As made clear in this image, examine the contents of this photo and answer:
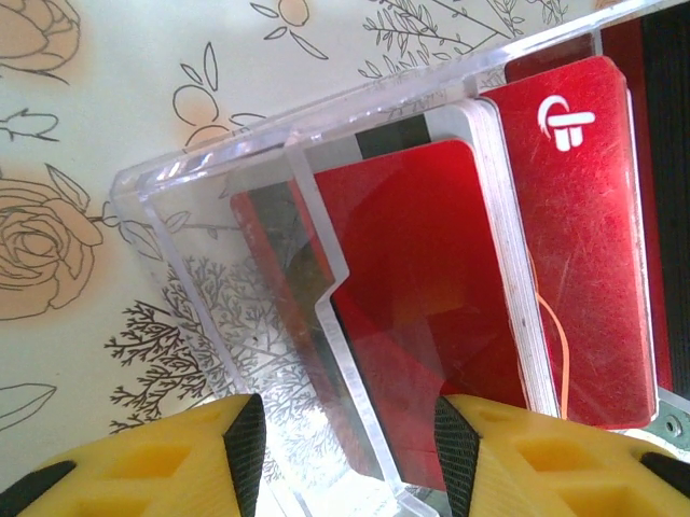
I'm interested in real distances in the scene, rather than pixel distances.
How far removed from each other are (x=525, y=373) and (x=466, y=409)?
1.3cm

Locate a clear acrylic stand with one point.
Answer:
(314, 231)

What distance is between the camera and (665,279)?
3.96 inches

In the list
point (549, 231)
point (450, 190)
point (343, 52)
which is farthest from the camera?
point (343, 52)

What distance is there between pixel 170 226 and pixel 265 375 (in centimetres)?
4.4

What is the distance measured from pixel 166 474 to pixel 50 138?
0.211ft

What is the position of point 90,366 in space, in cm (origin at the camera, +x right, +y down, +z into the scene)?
(-5.3, 2.2, 8.5)

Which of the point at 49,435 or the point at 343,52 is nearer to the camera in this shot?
the point at 49,435

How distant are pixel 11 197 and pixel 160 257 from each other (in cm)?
2.8

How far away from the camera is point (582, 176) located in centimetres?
8.2

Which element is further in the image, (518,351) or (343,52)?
(343,52)

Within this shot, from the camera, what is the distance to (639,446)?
65 mm

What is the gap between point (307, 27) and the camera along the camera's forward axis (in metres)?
0.107

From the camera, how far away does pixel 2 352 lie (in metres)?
0.077

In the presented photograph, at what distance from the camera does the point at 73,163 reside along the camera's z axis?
0.081 metres

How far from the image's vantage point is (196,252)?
96 millimetres

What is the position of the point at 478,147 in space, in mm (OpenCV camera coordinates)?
(20, -17, 63)

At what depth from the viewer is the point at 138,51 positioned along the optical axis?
0.085 metres
